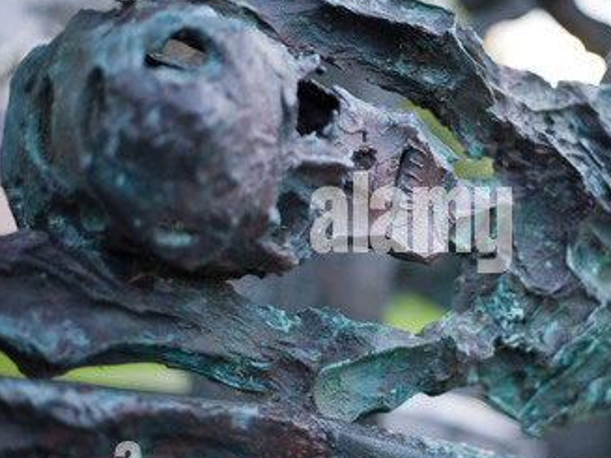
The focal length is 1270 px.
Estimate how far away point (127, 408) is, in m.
0.82
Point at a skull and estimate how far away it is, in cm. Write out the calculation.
Location: (189, 141)
Edge pixels: (6, 122), (447, 163)
Apparent span = sqrt((447 - 6)**2 + (163 - 122)**2) = 443 px
Actual span ~ 28.0 cm
Depth = focal length * actual span / apparent span = 1270 * 28.0 / 443 = 80.3 cm
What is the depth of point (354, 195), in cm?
89.3
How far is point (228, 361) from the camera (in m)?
0.89
